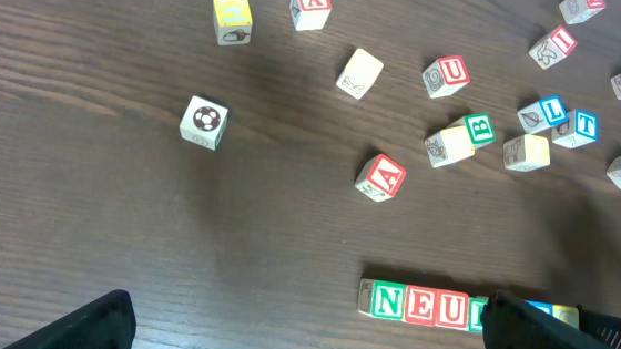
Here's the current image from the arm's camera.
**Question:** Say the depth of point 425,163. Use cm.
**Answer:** 36.8 cm.

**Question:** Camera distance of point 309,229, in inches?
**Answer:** 12.7 in.

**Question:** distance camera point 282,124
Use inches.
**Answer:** 13.3 in.

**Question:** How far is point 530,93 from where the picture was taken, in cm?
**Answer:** 42.5 cm.

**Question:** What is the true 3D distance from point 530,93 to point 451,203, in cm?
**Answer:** 17.9 cm.

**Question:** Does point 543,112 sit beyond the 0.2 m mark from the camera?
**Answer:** Yep.

